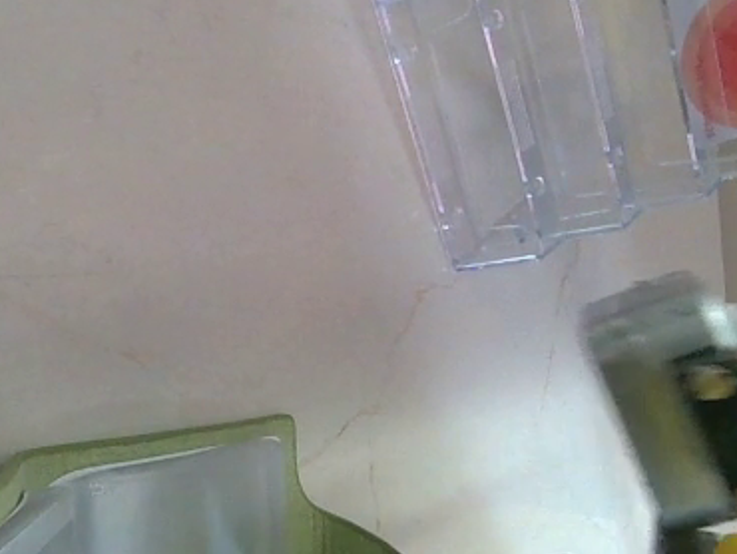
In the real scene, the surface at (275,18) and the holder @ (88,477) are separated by 0.134 metres, point to point.
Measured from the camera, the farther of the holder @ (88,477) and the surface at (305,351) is the surface at (305,351).
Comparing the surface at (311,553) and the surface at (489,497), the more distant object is the surface at (489,497).
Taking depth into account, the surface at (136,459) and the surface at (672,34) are 0.232 metres apart.
